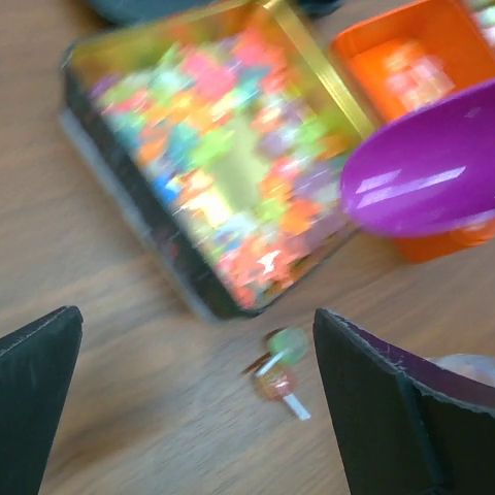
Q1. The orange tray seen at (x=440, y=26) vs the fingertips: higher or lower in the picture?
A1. higher

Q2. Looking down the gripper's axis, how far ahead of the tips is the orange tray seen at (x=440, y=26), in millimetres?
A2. 327 millimetres

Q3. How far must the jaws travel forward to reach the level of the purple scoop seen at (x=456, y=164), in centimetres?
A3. 7.8 centimetres

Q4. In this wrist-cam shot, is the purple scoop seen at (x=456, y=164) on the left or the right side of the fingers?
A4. right

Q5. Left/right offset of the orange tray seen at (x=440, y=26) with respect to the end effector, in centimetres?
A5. 22.1 centimetres to the right

